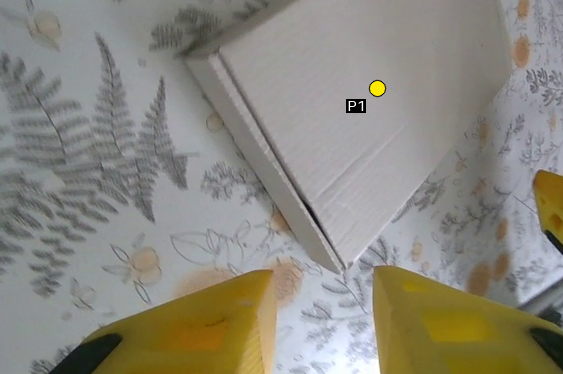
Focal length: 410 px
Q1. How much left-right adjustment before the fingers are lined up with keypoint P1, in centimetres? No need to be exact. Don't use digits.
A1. right: three centimetres

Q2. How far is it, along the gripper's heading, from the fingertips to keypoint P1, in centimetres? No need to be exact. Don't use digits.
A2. thirteen centimetres

